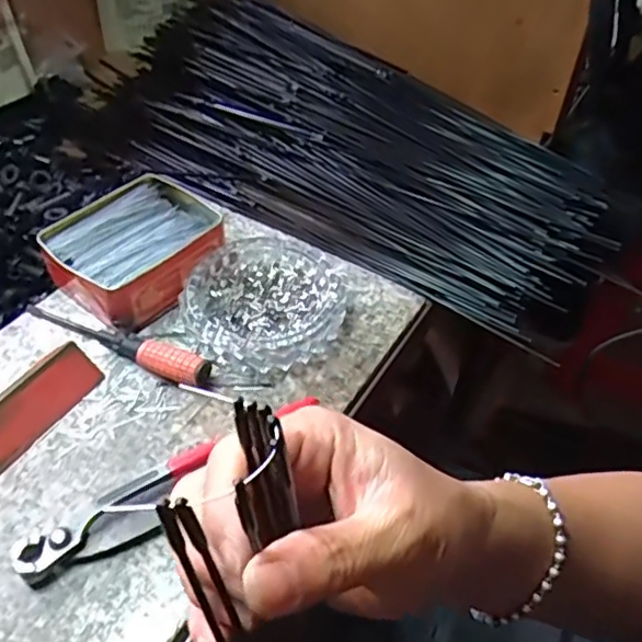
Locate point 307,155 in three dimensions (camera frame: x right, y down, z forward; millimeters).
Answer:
(-14, -174, 662)

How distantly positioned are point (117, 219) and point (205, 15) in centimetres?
39.3

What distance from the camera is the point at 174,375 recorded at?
463 mm

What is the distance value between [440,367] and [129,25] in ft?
2.657

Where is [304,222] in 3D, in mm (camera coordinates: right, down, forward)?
(-16, -95, 614)

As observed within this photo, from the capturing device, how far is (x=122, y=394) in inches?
18.51

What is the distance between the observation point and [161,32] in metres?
0.790

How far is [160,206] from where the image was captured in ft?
1.856

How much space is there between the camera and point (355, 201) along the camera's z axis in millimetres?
627

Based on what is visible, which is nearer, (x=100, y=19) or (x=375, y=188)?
(x=375, y=188)

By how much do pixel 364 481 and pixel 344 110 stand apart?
0.552 metres

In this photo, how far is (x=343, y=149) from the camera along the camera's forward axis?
2.165 feet

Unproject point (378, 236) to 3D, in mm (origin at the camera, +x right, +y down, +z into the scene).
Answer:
(54, -80, 598)

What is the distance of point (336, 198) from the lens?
2.065 ft

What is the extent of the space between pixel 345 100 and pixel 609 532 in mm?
542

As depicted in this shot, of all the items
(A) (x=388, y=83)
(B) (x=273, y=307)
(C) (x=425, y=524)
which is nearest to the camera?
(C) (x=425, y=524)

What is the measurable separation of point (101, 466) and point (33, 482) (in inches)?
1.62

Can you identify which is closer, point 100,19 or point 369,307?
point 369,307

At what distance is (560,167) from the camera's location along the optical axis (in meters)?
0.651

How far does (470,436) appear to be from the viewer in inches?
50.54

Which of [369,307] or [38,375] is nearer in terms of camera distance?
[38,375]

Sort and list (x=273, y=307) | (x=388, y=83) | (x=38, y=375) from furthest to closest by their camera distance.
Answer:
(x=388, y=83), (x=273, y=307), (x=38, y=375)

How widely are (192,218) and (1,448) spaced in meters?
0.236
